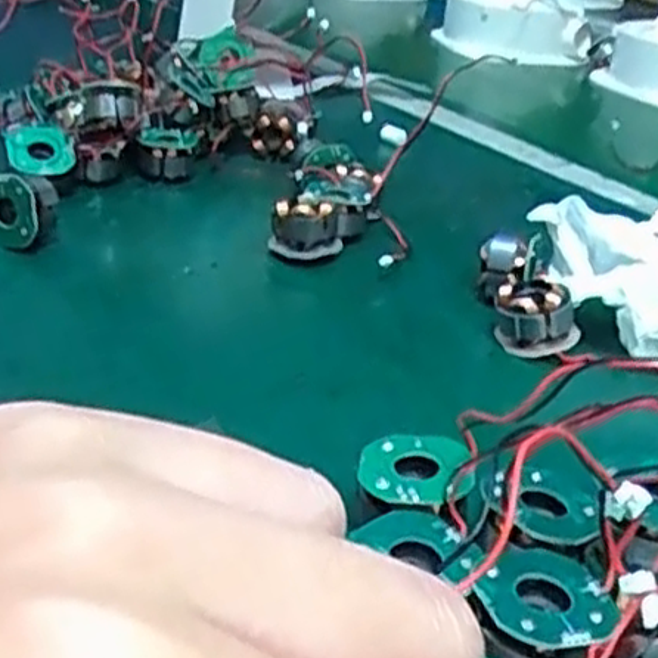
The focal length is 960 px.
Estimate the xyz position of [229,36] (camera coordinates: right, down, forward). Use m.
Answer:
(-0.055, -0.161, 0.515)

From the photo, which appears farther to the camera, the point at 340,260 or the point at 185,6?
the point at 185,6

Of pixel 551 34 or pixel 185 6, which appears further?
pixel 551 34

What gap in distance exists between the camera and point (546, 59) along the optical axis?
0.860 metres

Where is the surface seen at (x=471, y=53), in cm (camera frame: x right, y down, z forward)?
(13.3, -25.6, 87.8)

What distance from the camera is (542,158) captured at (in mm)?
598

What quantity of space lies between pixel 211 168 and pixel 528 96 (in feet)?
1.463

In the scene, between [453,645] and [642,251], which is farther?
[642,251]

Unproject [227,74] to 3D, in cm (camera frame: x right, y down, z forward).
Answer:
(-5.5, -13.8, 50.9)

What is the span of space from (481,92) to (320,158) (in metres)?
0.423

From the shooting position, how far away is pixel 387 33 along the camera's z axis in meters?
1.126

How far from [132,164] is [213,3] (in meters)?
0.169

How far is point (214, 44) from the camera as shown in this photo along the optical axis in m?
0.521

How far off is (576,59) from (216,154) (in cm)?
47.4

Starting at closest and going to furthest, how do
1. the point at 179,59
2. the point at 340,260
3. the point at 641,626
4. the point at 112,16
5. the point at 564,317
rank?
the point at 641,626, the point at 564,317, the point at 340,260, the point at 179,59, the point at 112,16

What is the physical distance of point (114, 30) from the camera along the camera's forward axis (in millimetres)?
569

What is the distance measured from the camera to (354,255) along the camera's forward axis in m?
0.431

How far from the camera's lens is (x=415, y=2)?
3.637 feet

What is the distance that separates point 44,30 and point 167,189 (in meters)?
0.193

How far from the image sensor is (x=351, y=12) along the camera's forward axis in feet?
3.597

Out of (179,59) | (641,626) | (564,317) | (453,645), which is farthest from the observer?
(179,59)

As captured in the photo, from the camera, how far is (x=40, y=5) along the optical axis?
598mm

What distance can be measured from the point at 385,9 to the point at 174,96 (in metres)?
0.678
